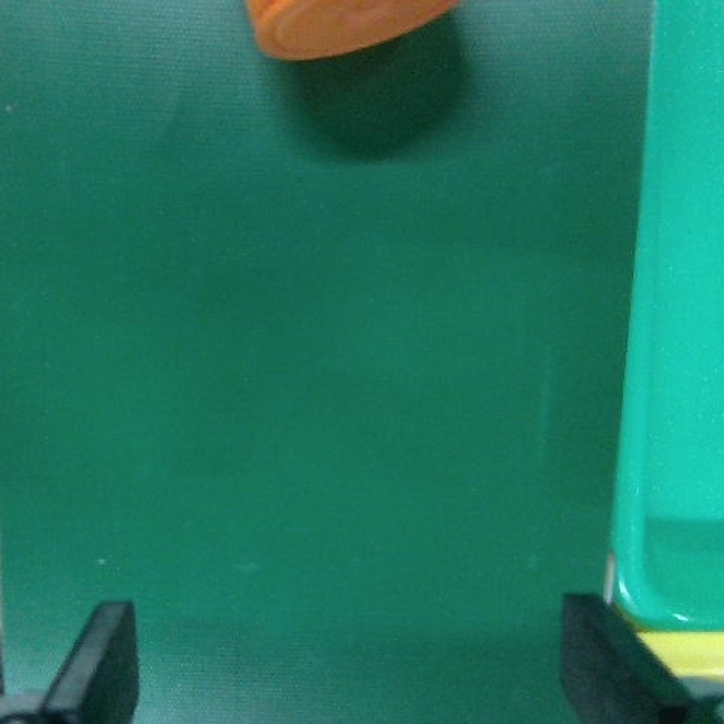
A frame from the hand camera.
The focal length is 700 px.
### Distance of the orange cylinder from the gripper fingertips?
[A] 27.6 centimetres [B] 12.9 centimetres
B

